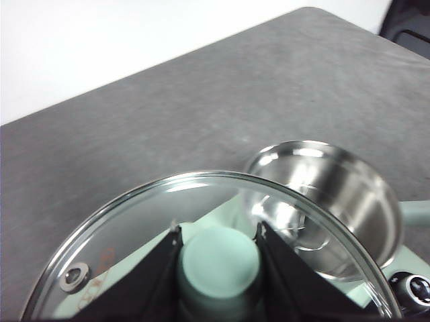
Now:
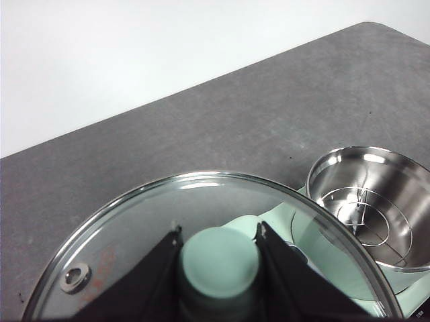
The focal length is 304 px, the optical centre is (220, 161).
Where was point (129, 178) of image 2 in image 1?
[47, 187]
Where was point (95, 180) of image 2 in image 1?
[5, 192]
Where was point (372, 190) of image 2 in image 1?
[313, 185]
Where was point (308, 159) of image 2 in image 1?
[252, 154]
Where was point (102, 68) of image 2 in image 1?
[6, 59]
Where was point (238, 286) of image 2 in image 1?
moved
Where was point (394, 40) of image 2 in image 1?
[334, 25]
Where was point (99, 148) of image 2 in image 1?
[10, 154]
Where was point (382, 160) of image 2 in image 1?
[322, 154]
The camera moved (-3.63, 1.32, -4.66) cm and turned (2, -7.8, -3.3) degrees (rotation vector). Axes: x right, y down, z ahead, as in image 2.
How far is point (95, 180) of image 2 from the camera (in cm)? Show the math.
Match in image 1: (5, 192)
Lens distortion: small
With the camera's turn undone = (5, 192) rotated by (-2, 7.8, 3.3) degrees = (60, 189)
Shift in x = 60 − 95 = -35 px
Pixels from centre = 60 − 220 = -160 px
Depth = (focal length × move right − pixels from centre × move ahead) / shift = (304 × (-3.63) − (-160) × (-4.66)) / (-35) = (-1103.52 − 745.6) / (-35) = -1849.12 / (-35) = 52.8 cm
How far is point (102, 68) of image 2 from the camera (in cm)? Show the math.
Match in image 1: (6, 59)
Lens distortion: small
With the camera's turn undone = (6, 59) rotated by (-2, 7.8, 3.3) degrees = (70, 68)
Shift in x = 70 − 102 = -32 px
Pixels from centre = 70 − 220 = -150 px
Depth = (focal length × move right − pixels from centre × move ahead) / shift = (304 × (-3.63) − (-150) × (-4.66)) / (-32) = (-1103.52 − 699) / (-32) = -1802.52 / (-32) = 56.3 cm
